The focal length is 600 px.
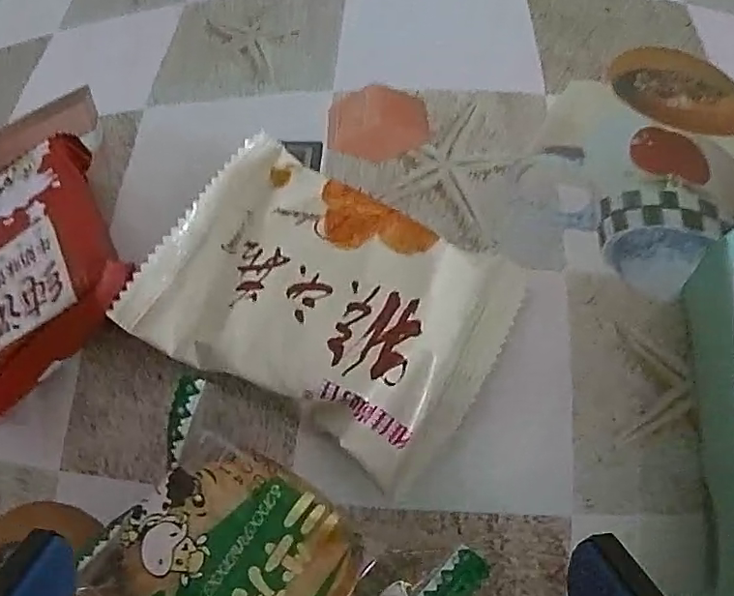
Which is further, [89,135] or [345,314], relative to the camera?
[89,135]

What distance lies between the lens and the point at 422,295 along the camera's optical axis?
0.425 ft

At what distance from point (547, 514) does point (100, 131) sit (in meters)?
0.18

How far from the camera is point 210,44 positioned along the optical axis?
0.660ft

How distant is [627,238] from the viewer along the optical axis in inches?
5.98

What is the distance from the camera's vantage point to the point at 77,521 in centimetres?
13.5

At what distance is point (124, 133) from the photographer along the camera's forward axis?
0.615 feet

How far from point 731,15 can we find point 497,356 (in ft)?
0.59

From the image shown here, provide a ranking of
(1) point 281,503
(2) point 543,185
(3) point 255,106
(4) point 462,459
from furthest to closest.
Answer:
(3) point 255,106
(2) point 543,185
(4) point 462,459
(1) point 281,503

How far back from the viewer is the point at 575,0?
7.62 inches

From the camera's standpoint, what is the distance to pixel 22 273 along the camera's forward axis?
14.0 centimetres

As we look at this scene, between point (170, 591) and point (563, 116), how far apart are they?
0.17 m

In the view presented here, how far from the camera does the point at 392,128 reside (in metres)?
0.17

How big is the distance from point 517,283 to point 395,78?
0.268 ft

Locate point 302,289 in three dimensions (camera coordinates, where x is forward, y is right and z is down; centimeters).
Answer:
(13.5, -1.5, -0.2)

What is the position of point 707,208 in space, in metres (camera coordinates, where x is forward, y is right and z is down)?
(0.154, 0.100, -0.028)

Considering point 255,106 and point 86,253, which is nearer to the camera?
point 86,253

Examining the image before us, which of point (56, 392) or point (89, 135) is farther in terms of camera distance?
point (89, 135)

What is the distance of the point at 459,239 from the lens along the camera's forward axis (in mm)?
156

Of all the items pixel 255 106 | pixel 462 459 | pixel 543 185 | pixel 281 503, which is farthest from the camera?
pixel 255 106

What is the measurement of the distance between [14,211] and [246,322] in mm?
81

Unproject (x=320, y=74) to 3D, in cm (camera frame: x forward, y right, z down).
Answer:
(18.7, -1.4, -7.4)

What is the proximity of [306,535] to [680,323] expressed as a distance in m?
0.11
